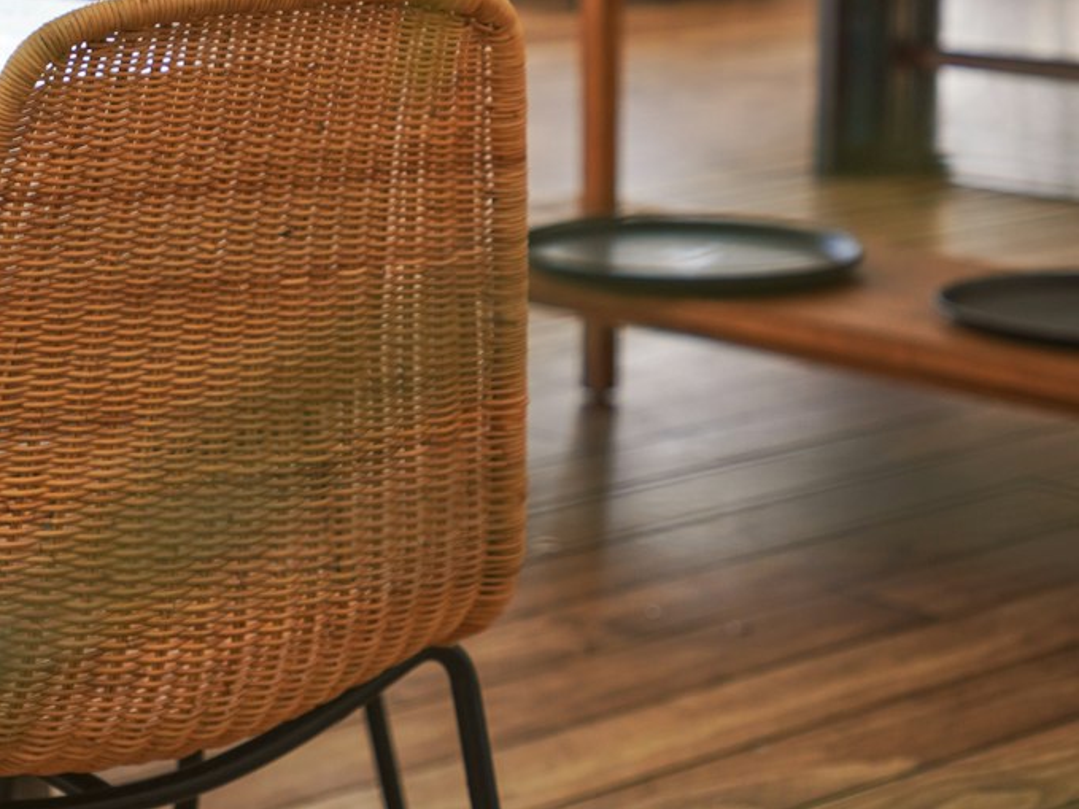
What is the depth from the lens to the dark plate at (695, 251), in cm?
278.7
